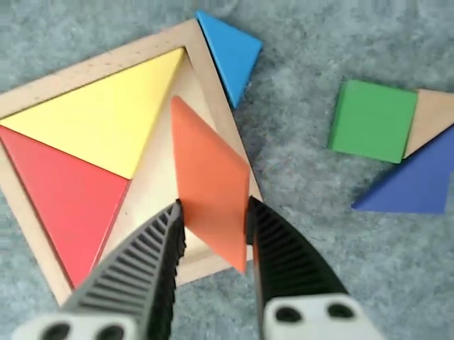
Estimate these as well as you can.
Find the distance between the square wooden tray at (93, 67) and the yellow triangle at (107, 117).
About 2.4 centimetres.
narrower than 2 centimetres, the green square? True or false?
false
